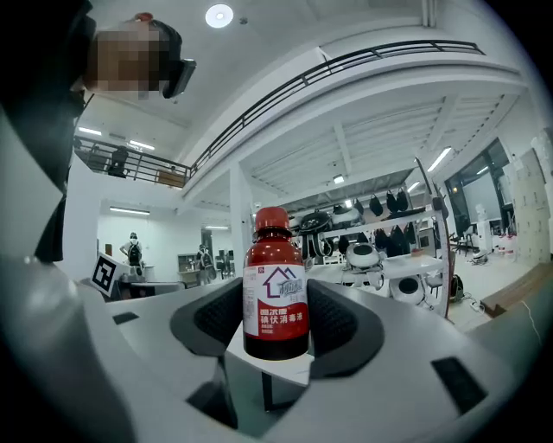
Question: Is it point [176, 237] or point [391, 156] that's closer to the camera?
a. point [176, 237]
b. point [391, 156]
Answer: b

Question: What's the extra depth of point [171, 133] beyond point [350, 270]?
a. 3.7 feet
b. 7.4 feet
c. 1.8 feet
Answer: b

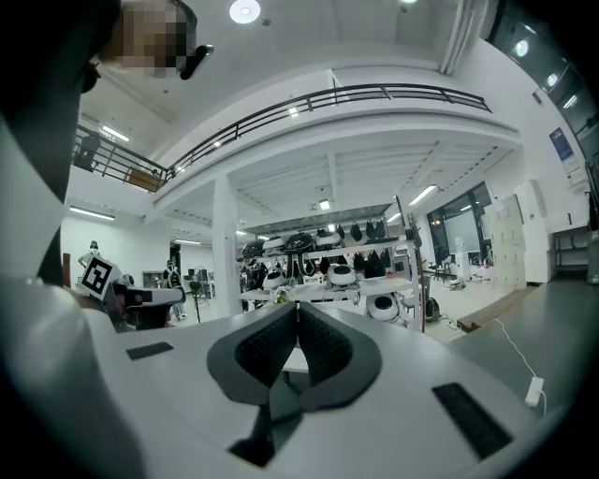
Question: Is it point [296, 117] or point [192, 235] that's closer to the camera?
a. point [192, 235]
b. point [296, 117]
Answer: b

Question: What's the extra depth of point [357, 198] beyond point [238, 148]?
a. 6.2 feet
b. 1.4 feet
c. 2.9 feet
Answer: a

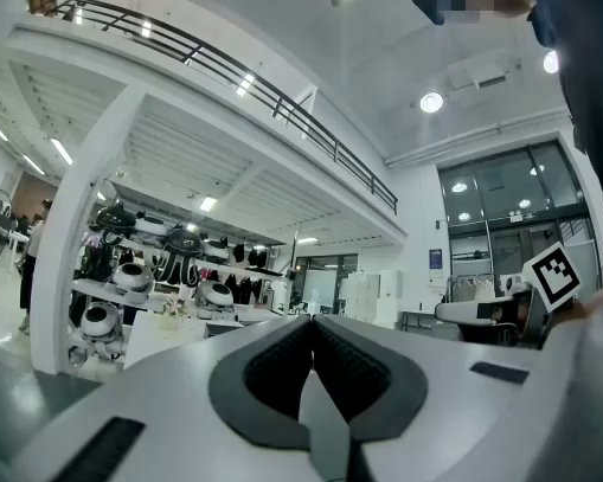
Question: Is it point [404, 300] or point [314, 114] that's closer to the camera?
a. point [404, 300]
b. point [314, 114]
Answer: b

